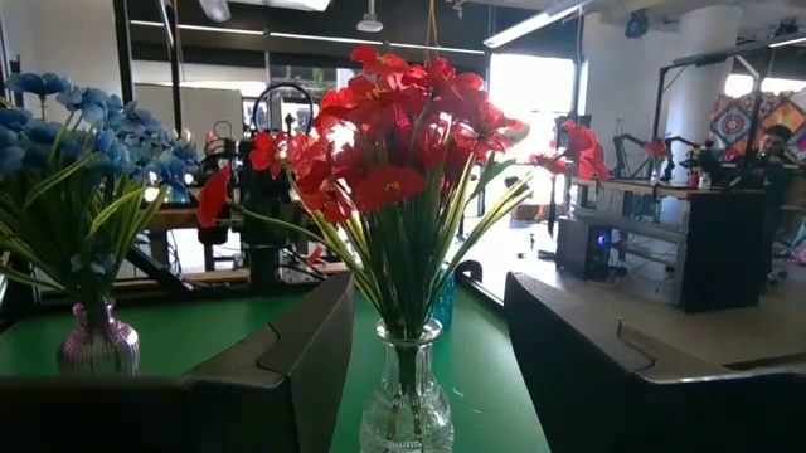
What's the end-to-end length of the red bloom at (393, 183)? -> 38 mm.
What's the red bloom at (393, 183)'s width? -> 22 mm.
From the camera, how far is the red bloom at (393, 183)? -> 226 mm.
